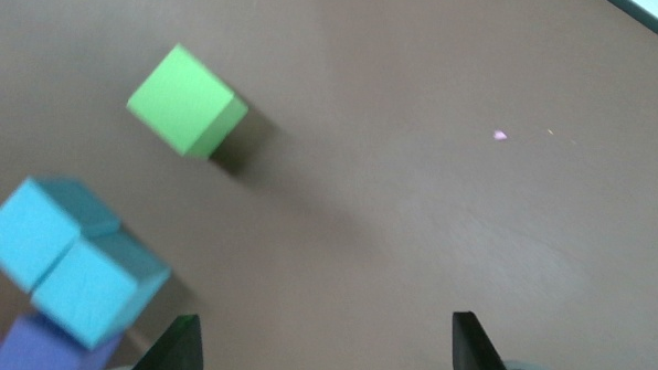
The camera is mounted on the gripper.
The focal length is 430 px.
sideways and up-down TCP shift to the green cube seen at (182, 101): left by 12.1 cm; up by 8.8 cm
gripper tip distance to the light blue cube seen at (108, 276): 23.9 cm
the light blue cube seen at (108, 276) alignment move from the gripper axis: left by 17.5 cm; down by 4.5 cm
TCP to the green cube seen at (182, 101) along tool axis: 17.6 cm
